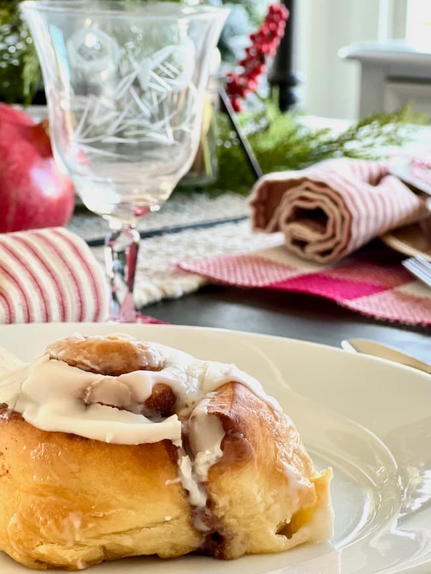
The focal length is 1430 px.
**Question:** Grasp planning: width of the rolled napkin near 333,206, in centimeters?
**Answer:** 6.7 cm.

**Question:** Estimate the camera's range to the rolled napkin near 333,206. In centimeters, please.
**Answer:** 94.7 cm.

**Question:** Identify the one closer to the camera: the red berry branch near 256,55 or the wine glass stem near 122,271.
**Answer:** The wine glass stem.

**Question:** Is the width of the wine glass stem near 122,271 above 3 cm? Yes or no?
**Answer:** No.

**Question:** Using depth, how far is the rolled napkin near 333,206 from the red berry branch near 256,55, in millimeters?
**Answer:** 247 mm.

